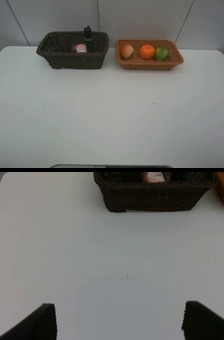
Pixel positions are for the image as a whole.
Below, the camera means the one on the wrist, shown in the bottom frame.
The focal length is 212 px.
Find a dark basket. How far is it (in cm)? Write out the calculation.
Location: (154, 196)
Endpoints: (101, 192), (205, 192)
Span in pixels = 205 - 101 = 104 px
Actual span ≈ 25.3 cm
Distance = focal length * actual span / span in pixels = 212 * 25.3 / 104 = 51.6 cm
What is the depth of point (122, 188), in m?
0.481
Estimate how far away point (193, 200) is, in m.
0.546
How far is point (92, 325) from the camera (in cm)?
40.0
